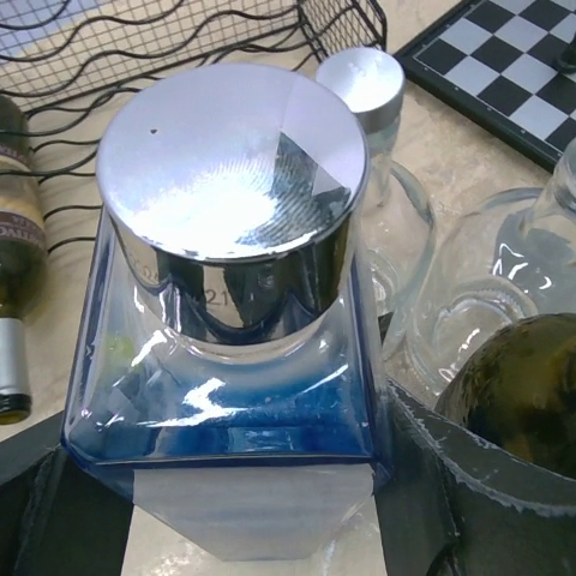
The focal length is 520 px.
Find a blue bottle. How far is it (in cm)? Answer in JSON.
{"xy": [229, 361], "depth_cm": 8.1}
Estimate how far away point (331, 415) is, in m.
0.081
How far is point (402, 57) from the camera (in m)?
0.483
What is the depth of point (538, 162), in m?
0.434
